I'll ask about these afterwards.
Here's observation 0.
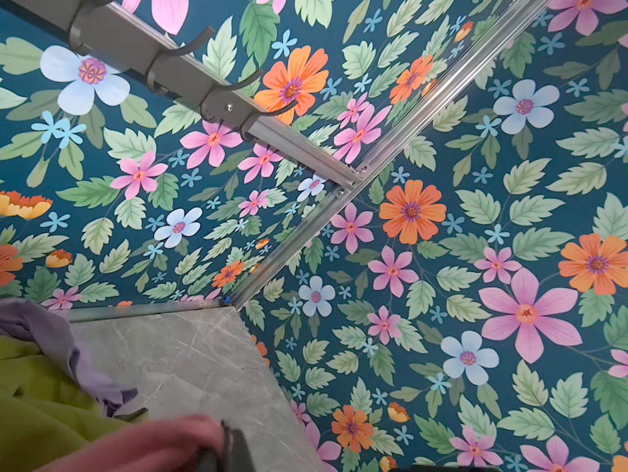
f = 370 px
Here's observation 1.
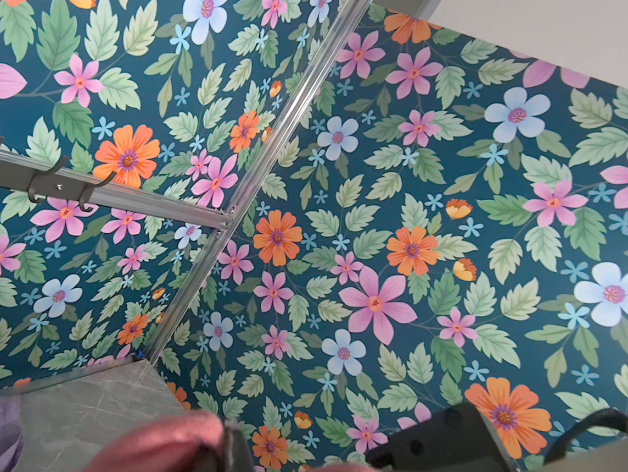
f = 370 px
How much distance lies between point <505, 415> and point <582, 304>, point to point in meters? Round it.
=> 0.20 meters
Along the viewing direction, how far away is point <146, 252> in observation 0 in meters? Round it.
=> 0.56 meters
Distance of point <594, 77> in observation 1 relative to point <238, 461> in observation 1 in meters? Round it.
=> 0.86 meters
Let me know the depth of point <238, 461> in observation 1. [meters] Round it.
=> 0.08 meters
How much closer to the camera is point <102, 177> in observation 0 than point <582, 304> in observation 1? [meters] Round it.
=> 0.28 meters
